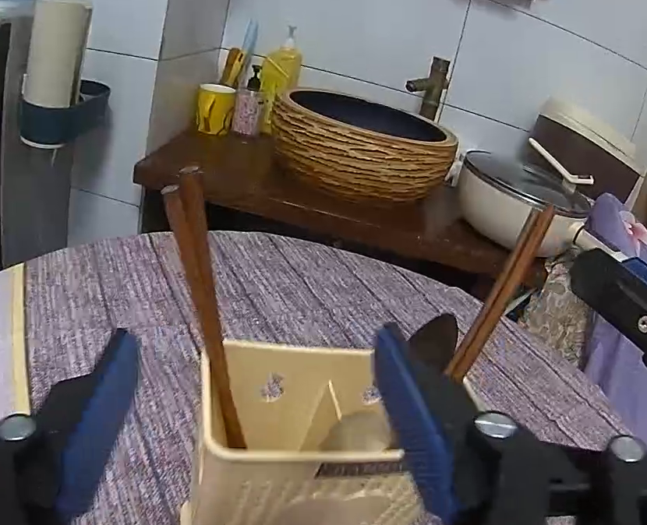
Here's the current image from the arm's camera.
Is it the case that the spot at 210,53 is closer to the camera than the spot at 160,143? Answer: No
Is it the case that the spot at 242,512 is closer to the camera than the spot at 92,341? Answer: Yes
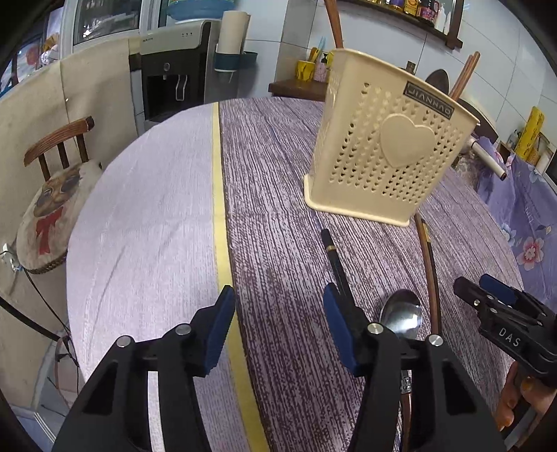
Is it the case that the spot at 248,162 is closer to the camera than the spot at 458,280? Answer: No
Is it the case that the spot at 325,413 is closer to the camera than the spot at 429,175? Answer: Yes
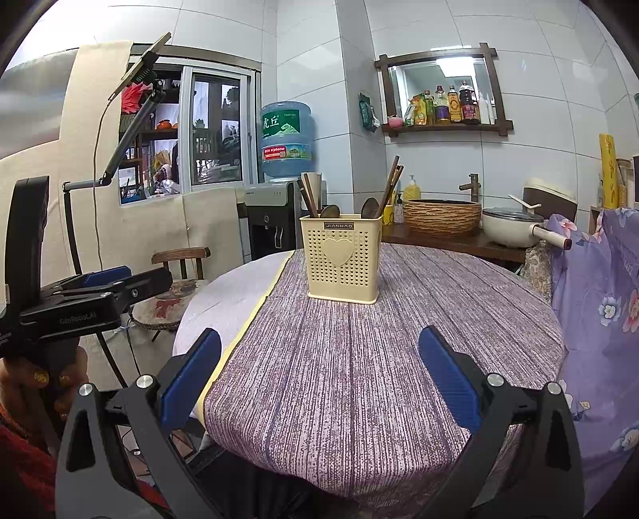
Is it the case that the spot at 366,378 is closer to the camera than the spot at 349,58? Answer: Yes
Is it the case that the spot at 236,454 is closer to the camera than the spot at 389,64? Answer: Yes
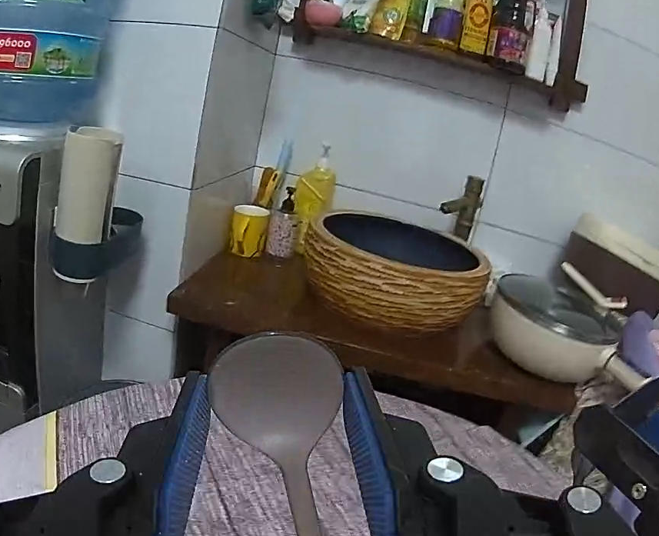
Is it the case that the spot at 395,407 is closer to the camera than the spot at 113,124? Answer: Yes
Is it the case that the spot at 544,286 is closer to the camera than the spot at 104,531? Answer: No
